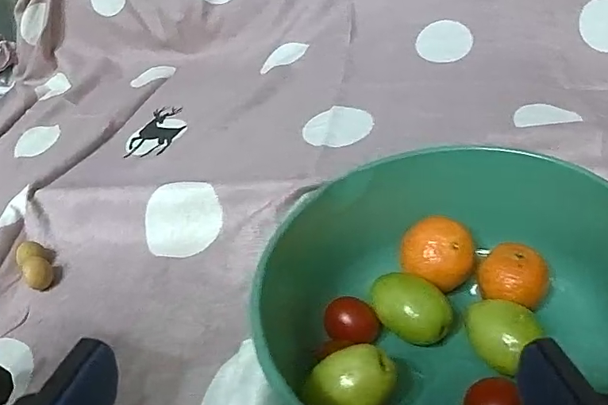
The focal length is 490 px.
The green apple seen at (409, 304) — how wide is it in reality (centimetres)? About 3.4 centimetres
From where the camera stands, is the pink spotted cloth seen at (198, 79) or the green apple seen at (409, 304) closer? The green apple
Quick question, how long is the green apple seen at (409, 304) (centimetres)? About 4.9 centimetres
